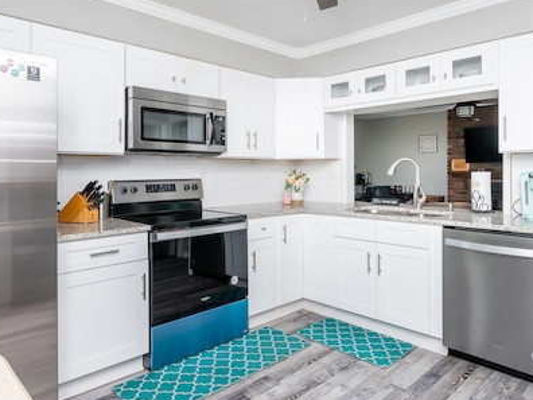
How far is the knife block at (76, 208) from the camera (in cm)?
267.5
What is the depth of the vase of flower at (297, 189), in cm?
417.2
